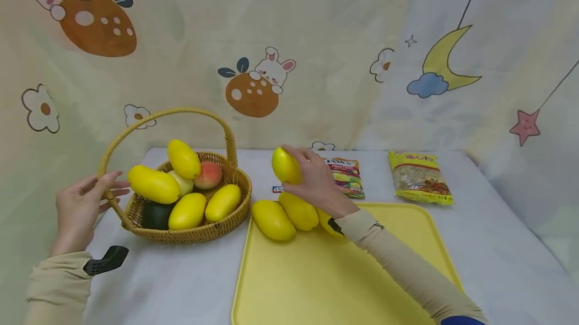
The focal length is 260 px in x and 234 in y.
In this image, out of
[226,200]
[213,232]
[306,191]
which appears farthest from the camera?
[226,200]

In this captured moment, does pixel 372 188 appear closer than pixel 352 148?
Yes

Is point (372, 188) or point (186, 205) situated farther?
point (372, 188)

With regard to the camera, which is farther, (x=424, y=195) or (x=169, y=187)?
(x=424, y=195)

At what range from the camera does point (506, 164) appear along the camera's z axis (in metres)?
0.66

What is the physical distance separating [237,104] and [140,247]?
1.381ft

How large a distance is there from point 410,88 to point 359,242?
0.47 meters

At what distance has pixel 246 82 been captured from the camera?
0.62 m

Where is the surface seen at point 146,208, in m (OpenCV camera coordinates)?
(-0.299, 0.107, 0.566)

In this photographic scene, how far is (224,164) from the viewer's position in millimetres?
651

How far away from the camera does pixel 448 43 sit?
56.2 centimetres

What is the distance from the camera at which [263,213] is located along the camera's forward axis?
58.2cm

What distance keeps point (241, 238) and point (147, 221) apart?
193mm

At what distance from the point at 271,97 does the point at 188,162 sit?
0.854ft

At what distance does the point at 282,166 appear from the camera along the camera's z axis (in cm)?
48.5

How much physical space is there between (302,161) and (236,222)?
8.94 inches

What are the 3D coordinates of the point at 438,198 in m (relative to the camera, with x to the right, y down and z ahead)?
(0.373, 0.101, 0.624)

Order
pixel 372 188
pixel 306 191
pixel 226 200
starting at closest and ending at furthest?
pixel 306 191
pixel 226 200
pixel 372 188

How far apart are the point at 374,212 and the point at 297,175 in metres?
0.22

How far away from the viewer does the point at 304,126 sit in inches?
28.68

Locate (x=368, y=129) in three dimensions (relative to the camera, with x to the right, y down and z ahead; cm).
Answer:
(23.5, -10.9, 75.0)

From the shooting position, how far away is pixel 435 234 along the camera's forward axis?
544mm

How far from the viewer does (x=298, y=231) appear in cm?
57.1
